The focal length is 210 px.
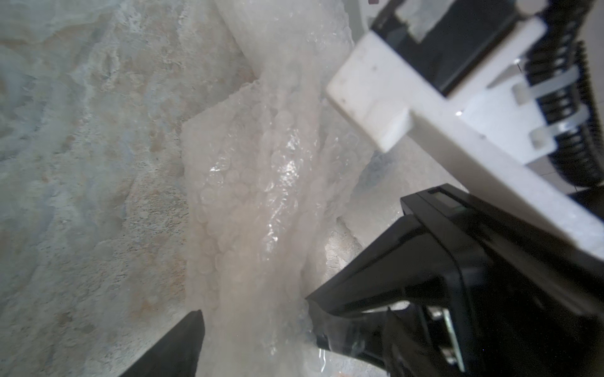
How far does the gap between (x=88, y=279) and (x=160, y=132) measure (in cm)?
9.9

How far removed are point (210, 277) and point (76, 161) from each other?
0.362ft

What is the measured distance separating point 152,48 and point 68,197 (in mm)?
118

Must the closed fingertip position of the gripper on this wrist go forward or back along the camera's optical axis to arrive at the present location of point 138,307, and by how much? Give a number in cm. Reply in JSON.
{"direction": "forward", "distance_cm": 3.8}

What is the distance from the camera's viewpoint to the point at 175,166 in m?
0.157

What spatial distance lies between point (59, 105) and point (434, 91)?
20.9 centimetres

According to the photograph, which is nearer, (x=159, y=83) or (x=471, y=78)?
(x=471, y=78)

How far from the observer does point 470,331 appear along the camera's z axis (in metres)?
0.074

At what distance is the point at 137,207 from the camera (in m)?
0.143

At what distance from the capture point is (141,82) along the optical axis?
15.8cm

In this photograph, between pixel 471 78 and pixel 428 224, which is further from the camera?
pixel 428 224

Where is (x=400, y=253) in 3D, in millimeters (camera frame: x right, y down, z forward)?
(46, 25, 93)

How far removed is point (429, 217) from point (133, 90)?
207 mm

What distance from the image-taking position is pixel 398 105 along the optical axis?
6.4cm

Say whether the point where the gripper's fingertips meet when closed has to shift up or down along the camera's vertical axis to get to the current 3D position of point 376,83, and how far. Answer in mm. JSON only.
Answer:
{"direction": "up", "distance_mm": 82}

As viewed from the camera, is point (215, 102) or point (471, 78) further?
point (215, 102)

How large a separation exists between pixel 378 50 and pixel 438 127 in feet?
0.091

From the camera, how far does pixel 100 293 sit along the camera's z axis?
0.127 metres

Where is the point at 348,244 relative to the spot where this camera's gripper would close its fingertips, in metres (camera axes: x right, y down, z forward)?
(0.049, -0.003, 0.108)

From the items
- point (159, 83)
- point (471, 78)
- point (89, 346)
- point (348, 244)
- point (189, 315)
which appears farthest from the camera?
point (348, 244)

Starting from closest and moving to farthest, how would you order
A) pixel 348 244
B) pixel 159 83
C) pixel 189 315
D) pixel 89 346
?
pixel 189 315, pixel 89 346, pixel 159 83, pixel 348 244

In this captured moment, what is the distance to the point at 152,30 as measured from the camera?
16.9 centimetres

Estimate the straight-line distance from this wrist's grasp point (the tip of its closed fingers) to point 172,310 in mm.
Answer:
97

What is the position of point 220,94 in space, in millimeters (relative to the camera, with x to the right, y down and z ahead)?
(-65, -79, 182)

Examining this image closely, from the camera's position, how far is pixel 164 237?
14.6 cm

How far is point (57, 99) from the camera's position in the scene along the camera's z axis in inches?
5.37

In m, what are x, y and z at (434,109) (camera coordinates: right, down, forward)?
(0.041, -0.023, 0.062)
